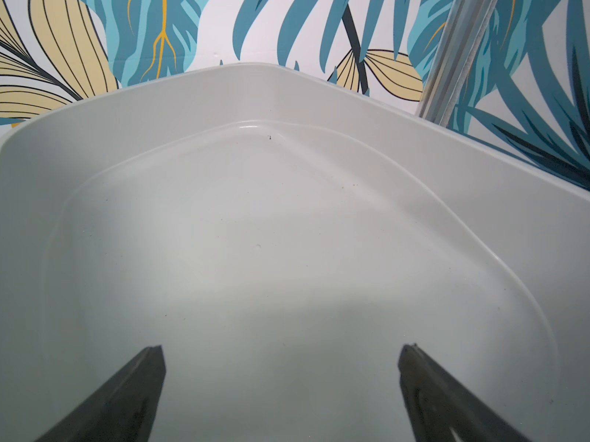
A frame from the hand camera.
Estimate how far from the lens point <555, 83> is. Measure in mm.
281 mm
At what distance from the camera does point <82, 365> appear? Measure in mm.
154 mm
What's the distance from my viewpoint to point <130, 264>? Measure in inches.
8.8 in
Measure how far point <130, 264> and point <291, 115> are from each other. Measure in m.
0.268 m
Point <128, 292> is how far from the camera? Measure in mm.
205 mm
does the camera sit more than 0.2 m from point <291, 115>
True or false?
true
